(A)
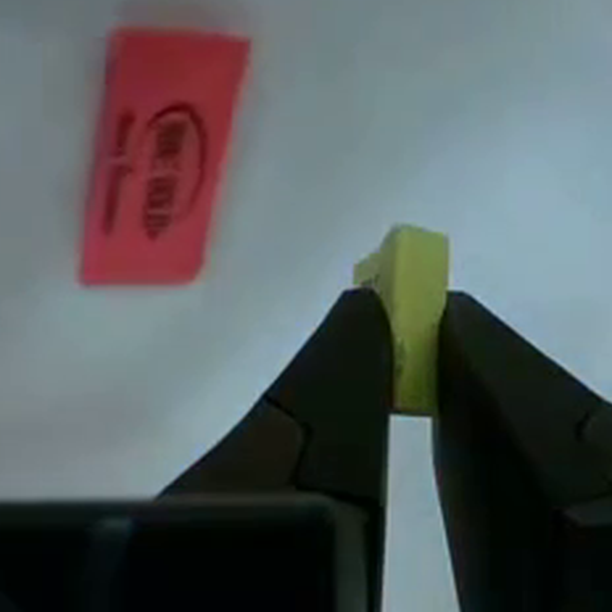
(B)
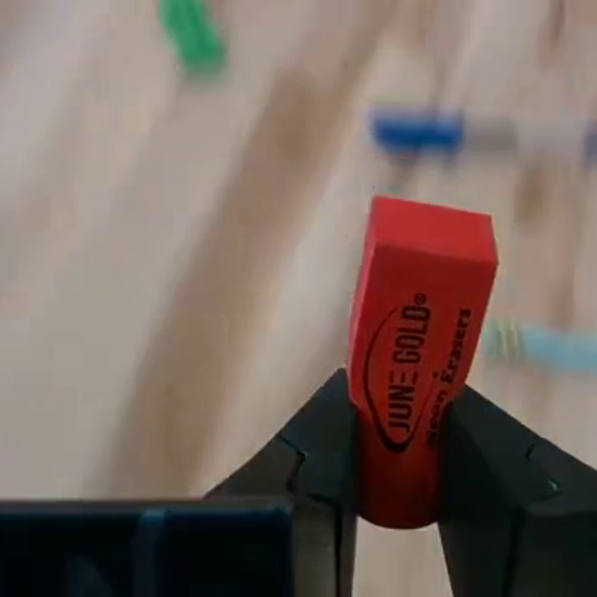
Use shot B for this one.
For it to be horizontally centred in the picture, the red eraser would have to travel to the left.
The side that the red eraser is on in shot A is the left.
